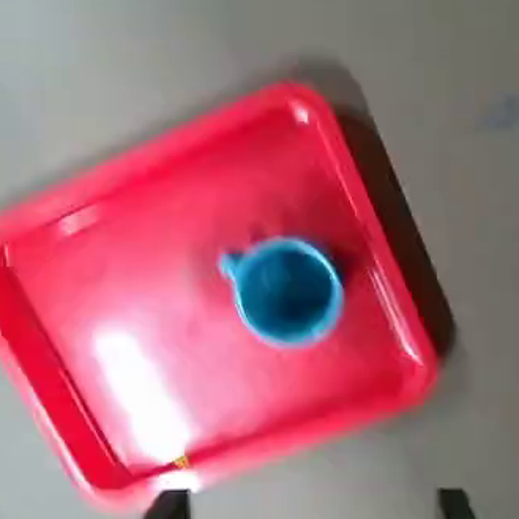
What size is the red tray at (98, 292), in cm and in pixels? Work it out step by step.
Real size ≈ 26.6 cm
Opposite edges: (127, 153), (258, 462)
Apparent size = √((258 - 127)² + (462 - 153)²) = 336 px
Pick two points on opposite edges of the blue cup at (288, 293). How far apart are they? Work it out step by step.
Real size ≈ 7.8 cm
Opposite edges: (266, 240), (309, 342)
Apparent size = √((309 - 266)² + (342 - 240)²) = 111 px
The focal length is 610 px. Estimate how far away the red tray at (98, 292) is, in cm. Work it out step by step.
Distance from the camera = focal length · real size / apparent size = 610 · 26.6 / 336 = 48.3 cm
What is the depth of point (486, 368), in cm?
50.4
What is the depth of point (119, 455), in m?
0.549
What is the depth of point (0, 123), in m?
0.482
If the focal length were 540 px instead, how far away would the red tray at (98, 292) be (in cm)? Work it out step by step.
Distance from the camera = focal length · real size / apparent size = 540 · 26.6 / 336 = 42.8 cm
